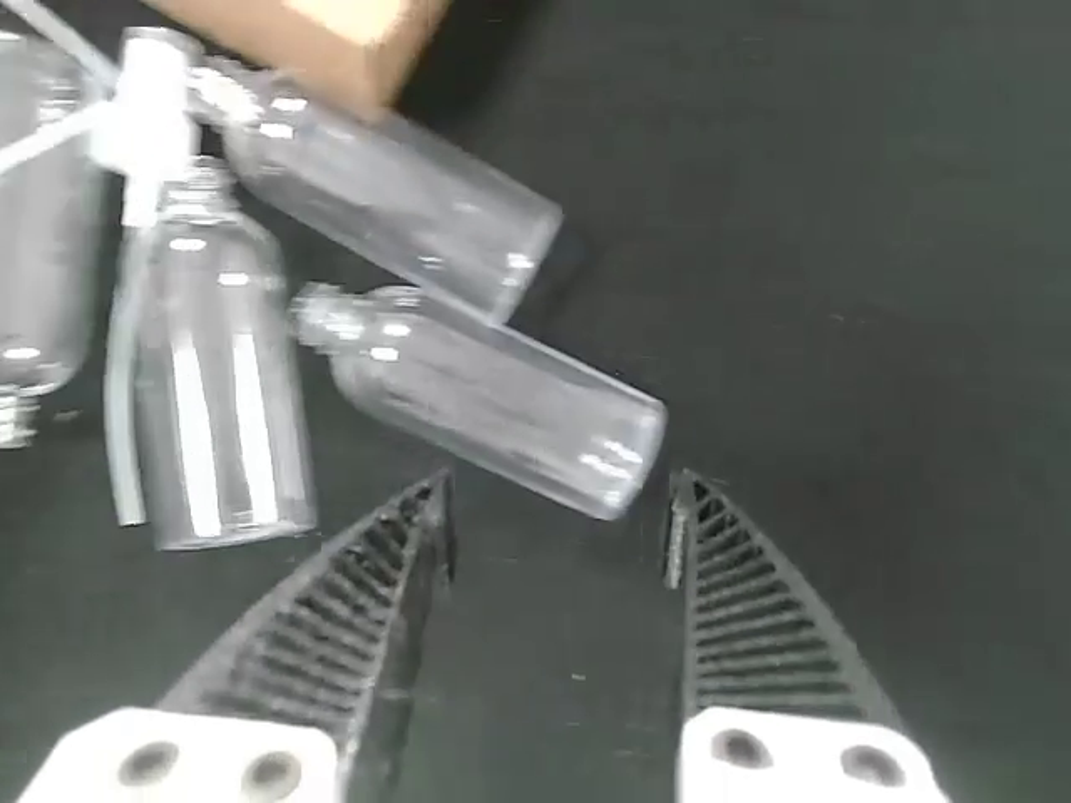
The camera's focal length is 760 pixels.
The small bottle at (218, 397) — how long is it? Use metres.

around 0.108 metres

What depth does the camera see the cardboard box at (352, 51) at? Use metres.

The cardboard box at (352, 51) sits about 0.202 metres away.

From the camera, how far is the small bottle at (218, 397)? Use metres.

The camera is 0.208 metres from the small bottle at (218, 397).

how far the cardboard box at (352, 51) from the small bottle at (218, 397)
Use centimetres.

Roughly 9.9 centimetres.

